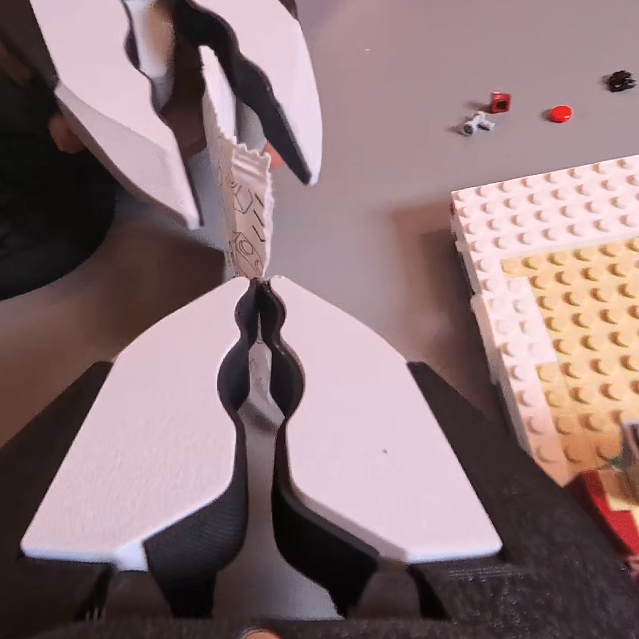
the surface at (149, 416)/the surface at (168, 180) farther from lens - The surface at (168, 180)
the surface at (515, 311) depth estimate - 17.3 cm
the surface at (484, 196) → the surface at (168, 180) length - 11.9 cm
